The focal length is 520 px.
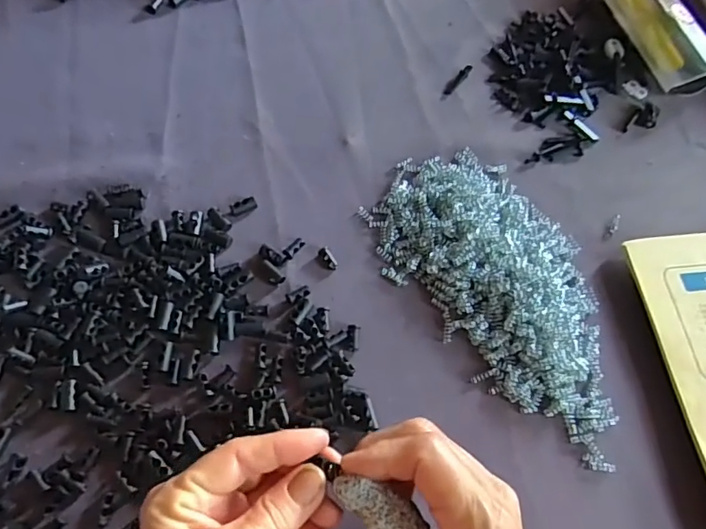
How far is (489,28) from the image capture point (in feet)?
1.52

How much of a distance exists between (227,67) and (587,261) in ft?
1.04

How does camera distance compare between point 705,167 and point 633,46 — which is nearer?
point 705,167

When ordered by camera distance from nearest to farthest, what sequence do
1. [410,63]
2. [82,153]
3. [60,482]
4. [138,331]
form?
[60,482] → [138,331] → [82,153] → [410,63]

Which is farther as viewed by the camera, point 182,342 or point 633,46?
point 633,46

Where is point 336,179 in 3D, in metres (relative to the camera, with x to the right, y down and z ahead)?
(-0.012, -0.062, 0.381)

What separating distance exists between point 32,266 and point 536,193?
35.3cm

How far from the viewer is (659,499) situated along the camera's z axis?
30.2 centimetres

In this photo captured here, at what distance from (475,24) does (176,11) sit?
262 mm

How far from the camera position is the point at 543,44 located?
44.8cm

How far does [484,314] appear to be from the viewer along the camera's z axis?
334 millimetres

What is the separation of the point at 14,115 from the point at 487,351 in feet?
1.26

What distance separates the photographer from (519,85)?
0.43 m

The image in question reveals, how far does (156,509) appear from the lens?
21.9 centimetres

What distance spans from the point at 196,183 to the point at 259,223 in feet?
0.18

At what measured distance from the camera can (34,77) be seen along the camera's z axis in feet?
1.34

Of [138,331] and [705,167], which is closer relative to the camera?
[138,331]

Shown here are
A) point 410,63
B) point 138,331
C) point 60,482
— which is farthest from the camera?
point 410,63

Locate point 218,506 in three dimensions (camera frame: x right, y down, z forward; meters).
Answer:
(-0.059, 0.107, 0.229)

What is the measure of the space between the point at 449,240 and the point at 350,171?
9.2 cm

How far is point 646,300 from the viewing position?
1.117ft

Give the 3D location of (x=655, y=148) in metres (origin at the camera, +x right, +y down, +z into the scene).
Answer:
(0.238, -0.091, 0.410)

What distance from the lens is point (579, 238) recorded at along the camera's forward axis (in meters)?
0.38
